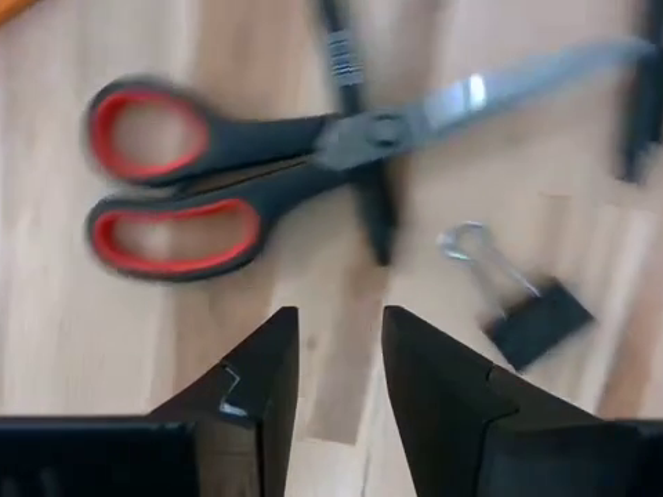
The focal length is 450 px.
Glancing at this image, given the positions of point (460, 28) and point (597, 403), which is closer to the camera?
point (460, 28)

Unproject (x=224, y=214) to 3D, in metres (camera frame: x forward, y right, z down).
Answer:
(0.171, -0.041, -0.013)

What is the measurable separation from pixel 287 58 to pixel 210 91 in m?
0.03

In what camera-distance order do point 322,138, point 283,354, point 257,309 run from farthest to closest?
1. point 257,309
2. point 322,138
3. point 283,354

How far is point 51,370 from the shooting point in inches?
7.25

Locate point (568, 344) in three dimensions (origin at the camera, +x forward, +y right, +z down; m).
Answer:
(0.174, 0.090, 0.037)

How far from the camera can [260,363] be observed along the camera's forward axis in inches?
2.85

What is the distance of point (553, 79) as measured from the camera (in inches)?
6.24

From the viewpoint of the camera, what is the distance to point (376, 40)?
0.16m

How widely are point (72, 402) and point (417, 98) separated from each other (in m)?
0.19

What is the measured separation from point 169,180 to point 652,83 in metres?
0.17

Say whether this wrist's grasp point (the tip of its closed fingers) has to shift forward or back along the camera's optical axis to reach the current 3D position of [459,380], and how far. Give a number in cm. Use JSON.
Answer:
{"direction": "back", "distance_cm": 4.0}

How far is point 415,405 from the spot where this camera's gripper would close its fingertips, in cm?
3.0

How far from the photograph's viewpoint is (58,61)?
162mm

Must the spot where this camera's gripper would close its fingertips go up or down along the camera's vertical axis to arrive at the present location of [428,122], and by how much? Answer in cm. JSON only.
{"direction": "up", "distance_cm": 6.3}

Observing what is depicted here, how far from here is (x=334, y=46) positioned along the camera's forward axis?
0.16m

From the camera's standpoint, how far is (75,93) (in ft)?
0.54

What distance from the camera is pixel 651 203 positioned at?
16.6 cm

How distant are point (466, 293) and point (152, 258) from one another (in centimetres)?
12.3

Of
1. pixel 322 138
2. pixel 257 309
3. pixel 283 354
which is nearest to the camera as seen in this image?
pixel 283 354

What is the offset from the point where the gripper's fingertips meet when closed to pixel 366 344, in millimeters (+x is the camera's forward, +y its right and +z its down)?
(68, 9, 18)

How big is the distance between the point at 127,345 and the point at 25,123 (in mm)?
96

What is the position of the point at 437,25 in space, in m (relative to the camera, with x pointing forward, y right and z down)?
(0.157, 0.036, -0.077)

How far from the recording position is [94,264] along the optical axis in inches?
6.92

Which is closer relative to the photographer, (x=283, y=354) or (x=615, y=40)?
(x=283, y=354)

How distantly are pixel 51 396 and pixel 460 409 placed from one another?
0.19 meters

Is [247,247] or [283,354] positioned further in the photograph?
[247,247]
